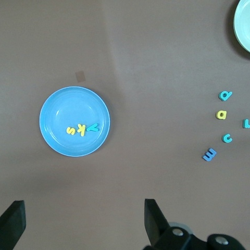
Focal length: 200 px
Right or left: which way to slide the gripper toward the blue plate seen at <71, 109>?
left

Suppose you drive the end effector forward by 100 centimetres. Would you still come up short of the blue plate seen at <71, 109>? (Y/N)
N.

